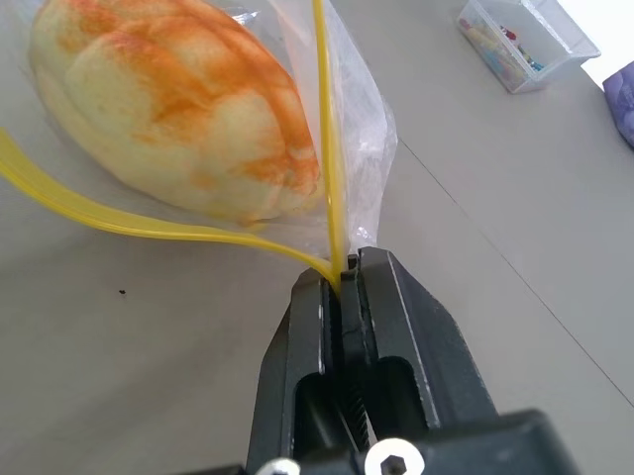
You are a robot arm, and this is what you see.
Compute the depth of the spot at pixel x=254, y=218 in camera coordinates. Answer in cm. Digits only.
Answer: 12.3
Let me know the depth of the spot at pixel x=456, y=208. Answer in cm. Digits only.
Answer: 21.2
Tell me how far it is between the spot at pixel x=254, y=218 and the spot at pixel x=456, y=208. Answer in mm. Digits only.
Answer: 131
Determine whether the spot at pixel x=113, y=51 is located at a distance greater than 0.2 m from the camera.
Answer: No
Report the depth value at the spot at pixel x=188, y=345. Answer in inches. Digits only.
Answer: 4.3
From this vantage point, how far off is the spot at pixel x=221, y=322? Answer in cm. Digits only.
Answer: 11.4
